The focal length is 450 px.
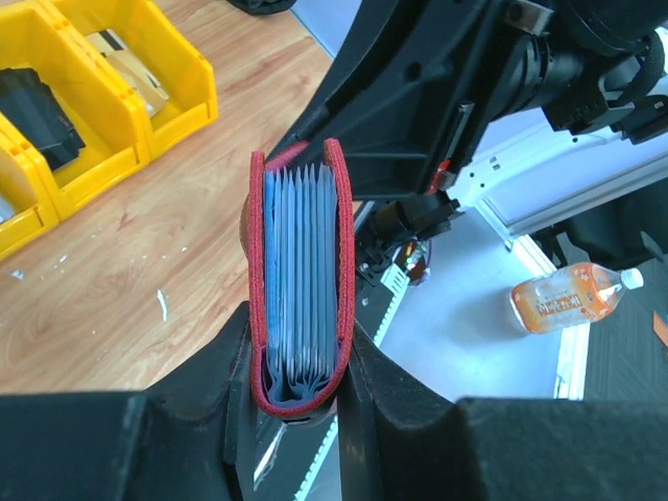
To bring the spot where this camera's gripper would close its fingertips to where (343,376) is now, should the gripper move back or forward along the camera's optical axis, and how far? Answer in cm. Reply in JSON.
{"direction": "back", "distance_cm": 6.2}

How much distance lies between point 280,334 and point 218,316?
16.25 inches

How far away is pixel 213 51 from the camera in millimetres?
639

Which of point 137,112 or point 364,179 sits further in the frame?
point 137,112

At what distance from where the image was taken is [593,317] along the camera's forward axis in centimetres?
77.4

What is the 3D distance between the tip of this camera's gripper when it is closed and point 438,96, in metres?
0.115

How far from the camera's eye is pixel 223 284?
0.520 metres

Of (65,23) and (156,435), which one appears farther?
(65,23)

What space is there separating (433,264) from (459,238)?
4.29 inches

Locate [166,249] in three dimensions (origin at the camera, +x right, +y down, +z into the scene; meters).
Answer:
(-0.187, -0.001, 0.491)

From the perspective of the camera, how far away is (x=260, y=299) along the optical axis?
0.356 feet

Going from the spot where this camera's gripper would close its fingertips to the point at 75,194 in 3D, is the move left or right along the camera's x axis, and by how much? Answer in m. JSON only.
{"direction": "left", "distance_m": 0.236}

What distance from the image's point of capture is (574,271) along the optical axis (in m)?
0.791

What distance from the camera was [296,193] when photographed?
11.7 centimetres

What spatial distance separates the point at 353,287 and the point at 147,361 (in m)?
0.392

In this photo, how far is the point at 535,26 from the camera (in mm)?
176

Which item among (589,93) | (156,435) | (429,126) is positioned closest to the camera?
(156,435)

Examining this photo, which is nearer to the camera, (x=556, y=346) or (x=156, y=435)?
(x=156, y=435)

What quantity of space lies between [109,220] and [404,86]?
38.5 cm

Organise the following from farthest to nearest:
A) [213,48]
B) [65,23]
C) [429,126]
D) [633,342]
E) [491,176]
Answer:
1. [633,342]
2. [213,48]
3. [491,176]
4. [65,23]
5. [429,126]

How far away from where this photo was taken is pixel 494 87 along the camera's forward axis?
0.654 feet

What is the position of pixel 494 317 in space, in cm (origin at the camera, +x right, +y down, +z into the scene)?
(28.7, 12.2, 83.0)

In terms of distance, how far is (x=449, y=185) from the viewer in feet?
0.765

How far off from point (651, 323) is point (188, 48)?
410.4 cm

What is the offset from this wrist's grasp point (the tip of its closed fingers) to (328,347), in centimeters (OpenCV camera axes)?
(0.9, 0.3, -4.1)

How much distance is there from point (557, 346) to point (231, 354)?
97.2 cm

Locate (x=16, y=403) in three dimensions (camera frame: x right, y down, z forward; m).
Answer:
(-0.024, 0.012, 0.032)
